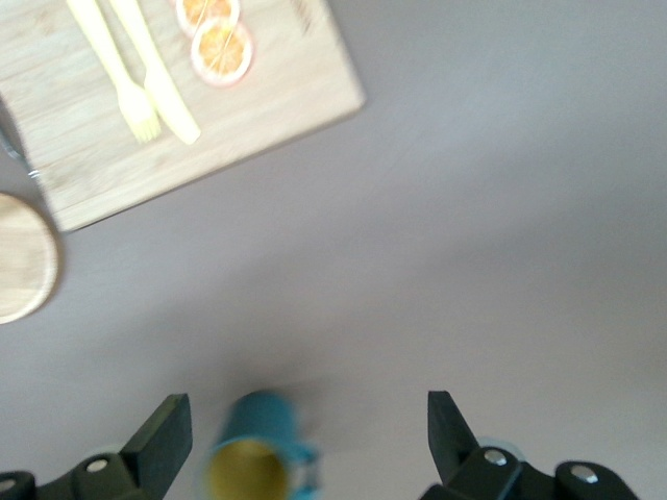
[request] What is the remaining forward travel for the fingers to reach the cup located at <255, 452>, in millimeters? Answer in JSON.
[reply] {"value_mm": 206}
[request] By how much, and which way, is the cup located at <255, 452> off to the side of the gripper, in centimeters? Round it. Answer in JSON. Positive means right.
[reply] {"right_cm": -6}
